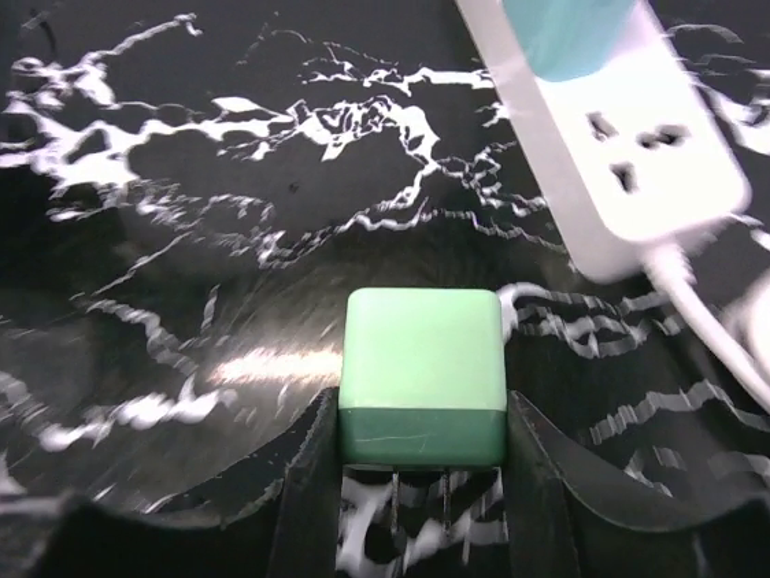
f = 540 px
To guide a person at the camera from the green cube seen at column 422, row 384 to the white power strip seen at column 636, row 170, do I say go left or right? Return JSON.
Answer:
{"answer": "right"}
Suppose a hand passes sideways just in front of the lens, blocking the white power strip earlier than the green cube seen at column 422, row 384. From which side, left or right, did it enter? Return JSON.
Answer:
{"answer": "right"}
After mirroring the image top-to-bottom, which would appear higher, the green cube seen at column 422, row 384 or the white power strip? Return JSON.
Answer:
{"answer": "the green cube"}
